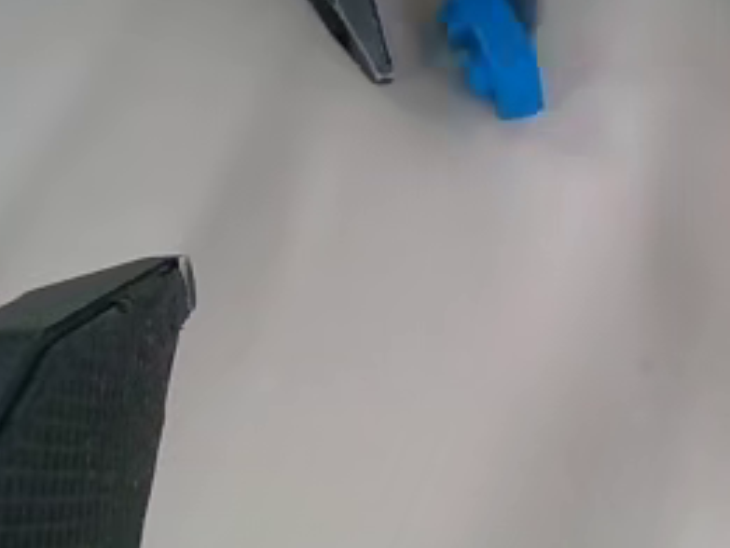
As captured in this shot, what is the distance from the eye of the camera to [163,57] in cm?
24.6

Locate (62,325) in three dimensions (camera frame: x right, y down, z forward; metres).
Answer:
(-0.021, 0.003, 0.082)

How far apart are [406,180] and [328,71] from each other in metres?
0.035

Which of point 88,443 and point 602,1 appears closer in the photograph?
point 88,443

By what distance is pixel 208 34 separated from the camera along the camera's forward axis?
24.9 centimetres

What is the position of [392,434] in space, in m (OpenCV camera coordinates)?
(0.005, 0.027, 0.191)

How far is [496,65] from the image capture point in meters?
0.226

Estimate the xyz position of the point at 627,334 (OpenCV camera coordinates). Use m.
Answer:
(0.048, 0.011, 0.201)

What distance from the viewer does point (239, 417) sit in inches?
7.63

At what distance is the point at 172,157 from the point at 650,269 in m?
0.098

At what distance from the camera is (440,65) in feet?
0.793

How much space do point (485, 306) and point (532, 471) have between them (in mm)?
34

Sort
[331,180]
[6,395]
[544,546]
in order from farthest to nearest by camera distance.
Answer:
[331,180]
[544,546]
[6,395]

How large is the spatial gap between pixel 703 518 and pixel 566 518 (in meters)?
0.023

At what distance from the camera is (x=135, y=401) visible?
93 mm

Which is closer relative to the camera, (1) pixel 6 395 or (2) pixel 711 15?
(1) pixel 6 395

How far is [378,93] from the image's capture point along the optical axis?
0.238 metres

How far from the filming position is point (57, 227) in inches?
8.58

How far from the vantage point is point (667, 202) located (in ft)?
0.717

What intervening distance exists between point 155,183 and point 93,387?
0.145 meters

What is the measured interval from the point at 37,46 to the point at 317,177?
2.79 inches

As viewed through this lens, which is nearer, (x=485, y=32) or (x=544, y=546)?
(x=544, y=546)

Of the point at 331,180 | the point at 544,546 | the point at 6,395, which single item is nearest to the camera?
the point at 6,395
